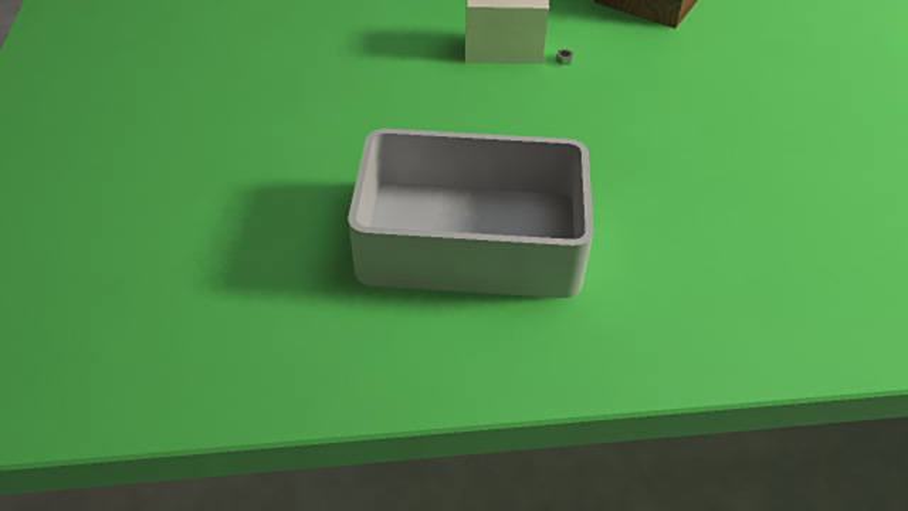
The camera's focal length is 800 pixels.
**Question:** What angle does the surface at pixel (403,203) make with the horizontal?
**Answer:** 0°.

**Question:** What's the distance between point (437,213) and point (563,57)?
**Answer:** 7.8 inches.

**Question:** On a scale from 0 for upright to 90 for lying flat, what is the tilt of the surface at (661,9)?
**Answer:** 0°.

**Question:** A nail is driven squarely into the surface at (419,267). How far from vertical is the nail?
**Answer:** 90°.

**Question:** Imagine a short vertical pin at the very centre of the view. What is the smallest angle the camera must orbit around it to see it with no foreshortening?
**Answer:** 48°.

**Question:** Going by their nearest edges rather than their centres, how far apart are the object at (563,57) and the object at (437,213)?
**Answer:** 5.8 inches.

